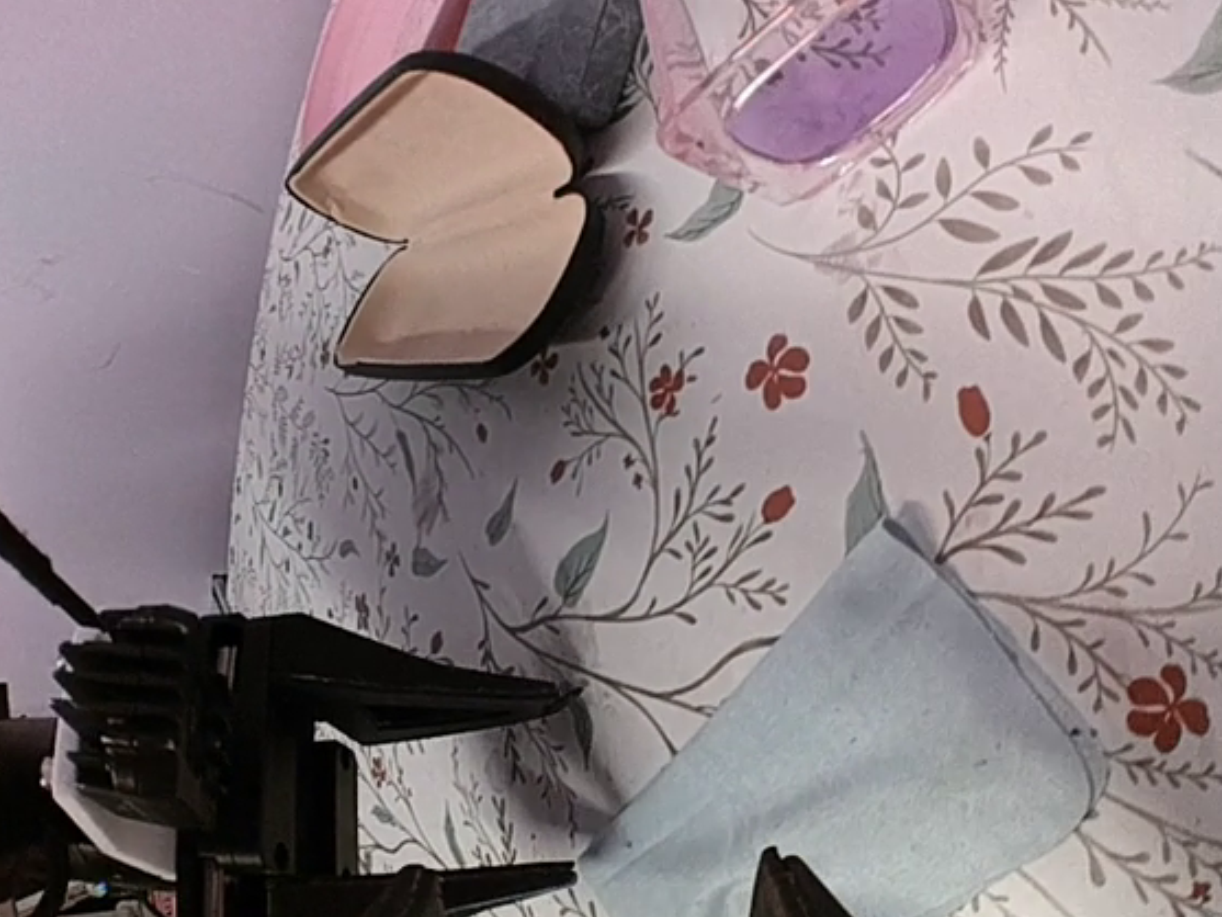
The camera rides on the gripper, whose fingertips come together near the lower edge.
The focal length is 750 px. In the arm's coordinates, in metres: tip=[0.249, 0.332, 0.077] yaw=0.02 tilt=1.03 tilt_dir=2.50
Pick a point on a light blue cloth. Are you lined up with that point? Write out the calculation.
Light blue cloth: at (896, 749)
Going straight down, the gripper lands at: (873, 794)
Gap right in the picture ≈ 0.005 m
Gap up in the picture ≈ 0.010 m
Picture right, in the arm's axes = (cos(yaw), sin(yaw)) = (cos(0.02), sin(0.02)) = (1.000, 0.020)
Picture up, in the arm's axes = (-sin(yaw), cos(yaw)) = (-0.020, 1.000)
Move = gap right × picture right + gap up × picture up = 0.005 × (1.000, 0.020) + 0.010 × (-0.020, 1.000) = (0.005, 0.010) m
New position = tip + move = (0.249, 0.332) + (0.005, 0.010) = (0.254, 0.342) m
Length of the move = √(0.005² + 0.010²) = 0.011 m
Lined up (within 0.02 m)? 0.011 < 0.02, so yes
